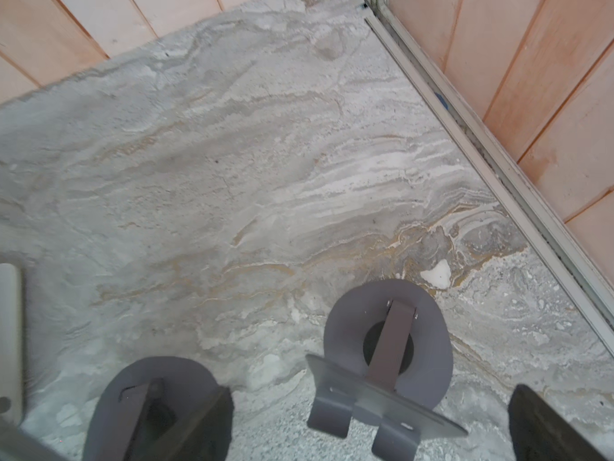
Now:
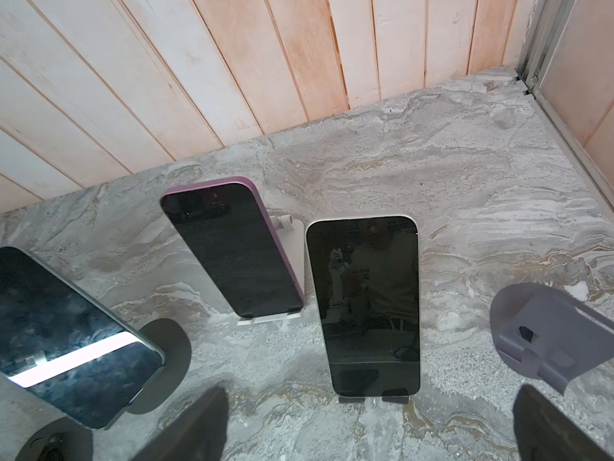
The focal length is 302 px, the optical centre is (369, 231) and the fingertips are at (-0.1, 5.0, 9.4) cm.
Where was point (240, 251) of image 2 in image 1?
out of view
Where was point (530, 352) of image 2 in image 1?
[362, 412]
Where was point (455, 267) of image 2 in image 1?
[272, 282]
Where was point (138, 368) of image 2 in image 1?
out of view
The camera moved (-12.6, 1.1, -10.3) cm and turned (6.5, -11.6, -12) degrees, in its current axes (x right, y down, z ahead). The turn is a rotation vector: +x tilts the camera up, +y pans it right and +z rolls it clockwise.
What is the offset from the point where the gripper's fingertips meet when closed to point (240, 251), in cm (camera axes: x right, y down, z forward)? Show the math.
Same point in image 1: out of view, so can't triangulate
Estimated depth ≈ 25.1 cm
Right of the camera = (x - centre x) * depth / focal length = (240 - 369) * 25.1 / 302 = -10.7 cm
Down from the camera = (y - centre y) * depth / focal length = (251 - 231) * 25.1 / 302 = 1.7 cm
Offset = (right, down, depth) - fingertips = (-10.7, 1.7, 25.1) - (-0.1, 5.0, 9.4) = (-10.6, -3.3, 15.7) cm
Between the fingers? no
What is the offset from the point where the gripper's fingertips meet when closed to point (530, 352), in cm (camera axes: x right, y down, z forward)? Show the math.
Same point in image 1: (362, 412)
Lens distortion: small
Without the rotation = (362, 412) rotated by (-6.5, 11.6, 12) degrees = (380, 463)
Disparity in x = 380 - 530 = -150 px
Pixels from centre = 380 - 369 = 11 px
Depth = (focal length * move right - pixels from centre * move ahead) / disparity = (302 * (-12.6) - 11 * (-10.3)) / (-150) = (-3805.2 - (-113.3)) / (-150) = -3691.9 / (-150) = 24.6 cm
Right of the camera ≈ 13.2 cm
Down from the camera ≈ 9.4 cm
Offset = (right, down, depth) - fingertips = (13.2, 9.4, 24.6) - (-0.1, 5.0, 9.4) = (13.3, 4.4, 15.2) cm
Between the fingers? no
